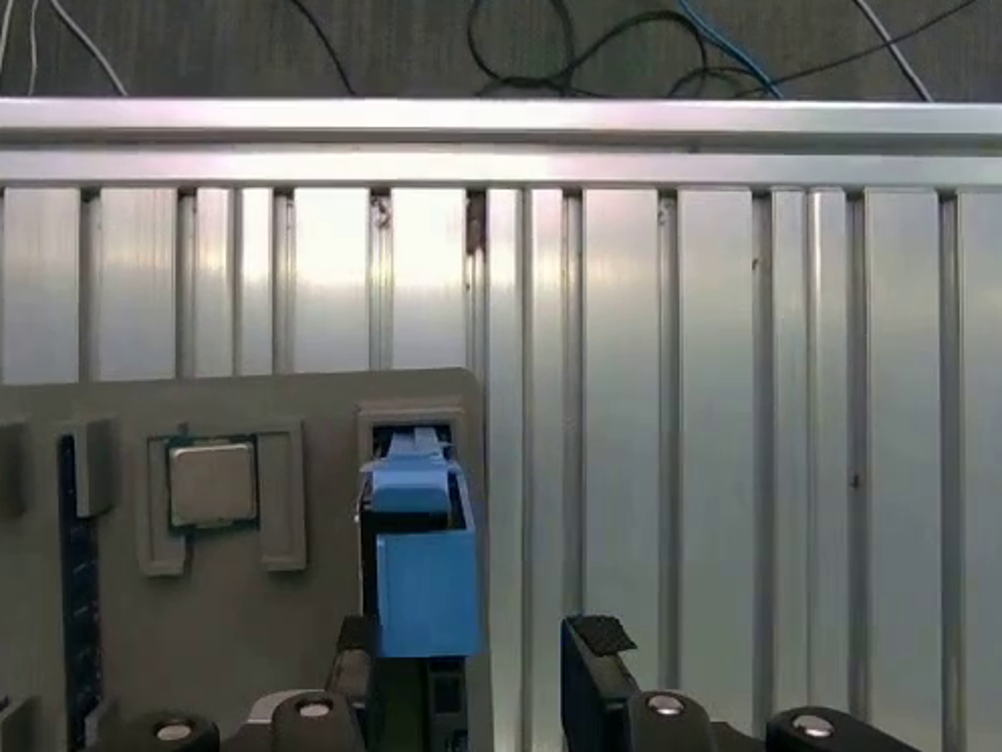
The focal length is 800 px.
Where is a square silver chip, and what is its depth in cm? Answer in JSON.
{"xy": [212, 482], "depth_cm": 31.0}
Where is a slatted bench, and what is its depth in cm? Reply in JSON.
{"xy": [755, 416], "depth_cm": 33.6}
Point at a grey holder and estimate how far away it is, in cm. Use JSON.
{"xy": [220, 658], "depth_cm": 31.8}
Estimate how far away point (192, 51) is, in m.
1.183
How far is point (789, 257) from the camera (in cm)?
33.6
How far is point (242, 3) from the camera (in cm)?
118.4
